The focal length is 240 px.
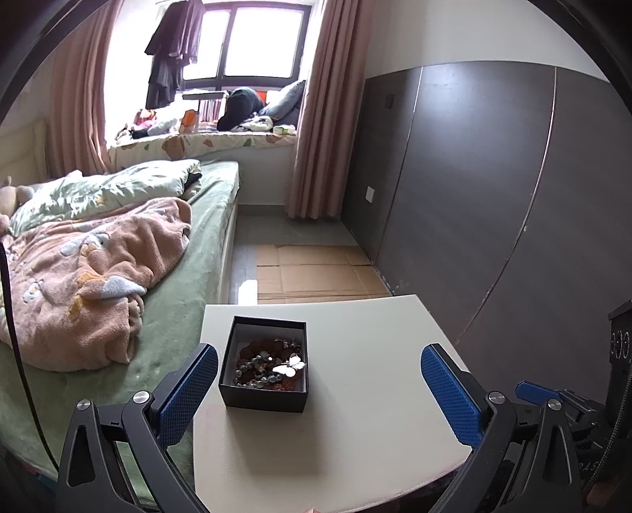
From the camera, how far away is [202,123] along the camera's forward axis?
1803mm

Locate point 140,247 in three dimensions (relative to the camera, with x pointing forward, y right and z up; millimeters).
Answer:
(418, -381, 58)

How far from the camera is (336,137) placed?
1475 mm

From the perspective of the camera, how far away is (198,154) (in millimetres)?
1400

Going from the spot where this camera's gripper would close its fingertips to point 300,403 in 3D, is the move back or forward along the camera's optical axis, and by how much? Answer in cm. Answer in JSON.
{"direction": "forward", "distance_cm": 12.9}

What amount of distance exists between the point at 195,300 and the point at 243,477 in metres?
0.319

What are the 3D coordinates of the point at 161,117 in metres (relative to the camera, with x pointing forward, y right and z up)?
(1.661, -1.561, 1.575)

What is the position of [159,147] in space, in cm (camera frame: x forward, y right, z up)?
(128.2, -112.4, 90.6)

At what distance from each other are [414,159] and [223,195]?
86.4 cm

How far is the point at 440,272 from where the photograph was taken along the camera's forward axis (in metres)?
0.873

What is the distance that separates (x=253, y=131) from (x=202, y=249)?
138.3cm

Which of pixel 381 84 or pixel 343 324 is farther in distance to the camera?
pixel 381 84

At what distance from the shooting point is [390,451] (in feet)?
0.779

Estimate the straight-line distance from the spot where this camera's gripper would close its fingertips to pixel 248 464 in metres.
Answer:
0.211

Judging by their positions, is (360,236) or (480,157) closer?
(480,157)

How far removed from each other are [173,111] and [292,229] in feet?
5.834

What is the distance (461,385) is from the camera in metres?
0.073

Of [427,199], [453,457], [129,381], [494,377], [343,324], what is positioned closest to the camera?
[453,457]

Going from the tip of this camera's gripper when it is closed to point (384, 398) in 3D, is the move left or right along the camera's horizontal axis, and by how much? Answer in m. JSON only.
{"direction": "right", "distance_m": 0.096}

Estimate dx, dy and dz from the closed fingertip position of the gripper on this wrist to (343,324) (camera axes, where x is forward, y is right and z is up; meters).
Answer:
(0.289, 0.045, -0.053)

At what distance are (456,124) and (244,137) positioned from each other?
132.9 cm

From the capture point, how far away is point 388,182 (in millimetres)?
1213

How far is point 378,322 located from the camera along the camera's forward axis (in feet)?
1.426

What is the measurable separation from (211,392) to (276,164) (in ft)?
5.388

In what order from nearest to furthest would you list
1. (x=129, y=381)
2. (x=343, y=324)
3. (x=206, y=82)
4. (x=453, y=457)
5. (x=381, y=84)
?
(x=453, y=457)
(x=129, y=381)
(x=343, y=324)
(x=381, y=84)
(x=206, y=82)

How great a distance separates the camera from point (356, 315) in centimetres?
44.2

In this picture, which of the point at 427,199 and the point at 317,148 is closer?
the point at 427,199
